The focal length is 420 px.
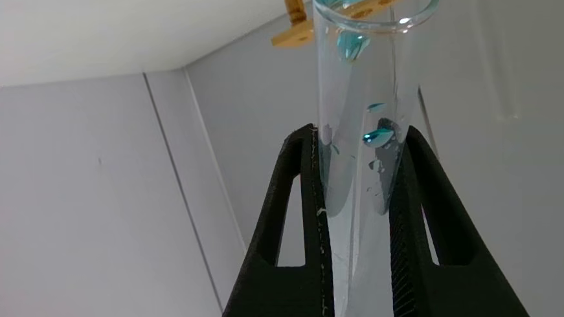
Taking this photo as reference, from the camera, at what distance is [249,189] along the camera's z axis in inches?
28.94

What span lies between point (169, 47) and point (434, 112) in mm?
374

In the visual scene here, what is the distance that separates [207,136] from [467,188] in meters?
0.46

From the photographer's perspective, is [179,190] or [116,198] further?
[179,190]

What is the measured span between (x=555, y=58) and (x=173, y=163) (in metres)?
0.56

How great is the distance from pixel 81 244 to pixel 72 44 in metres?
0.27

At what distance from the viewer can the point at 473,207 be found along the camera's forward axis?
0.49 metres

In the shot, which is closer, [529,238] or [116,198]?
[529,238]

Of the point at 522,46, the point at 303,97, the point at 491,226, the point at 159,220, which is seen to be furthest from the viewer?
the point at 159,220

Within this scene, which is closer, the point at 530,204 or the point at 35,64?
the point at 530,204

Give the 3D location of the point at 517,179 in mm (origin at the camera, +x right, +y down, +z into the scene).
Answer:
(266, 24, 455)

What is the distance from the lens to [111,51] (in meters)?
0.55

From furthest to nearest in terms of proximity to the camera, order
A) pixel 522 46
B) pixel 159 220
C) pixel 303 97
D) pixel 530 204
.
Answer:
1. pixel 159 220
2. pixel 303 97
3. pixel 530 204
4. pixel 522 46

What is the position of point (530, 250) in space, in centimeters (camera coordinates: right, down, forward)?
(28.8, 10.7, 46.4)

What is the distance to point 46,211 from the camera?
0.58 meters

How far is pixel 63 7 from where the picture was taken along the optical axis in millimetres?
378

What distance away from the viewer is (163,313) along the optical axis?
661mm

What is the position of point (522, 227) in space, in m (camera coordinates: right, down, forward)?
(0.278, 0.080, 0.464)

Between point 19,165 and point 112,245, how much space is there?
161 mm

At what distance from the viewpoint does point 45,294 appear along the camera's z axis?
559mm

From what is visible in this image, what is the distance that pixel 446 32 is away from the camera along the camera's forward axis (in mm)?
466

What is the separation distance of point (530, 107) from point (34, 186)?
609 millimetres

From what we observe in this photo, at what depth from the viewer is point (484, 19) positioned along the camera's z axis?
1.436 feet
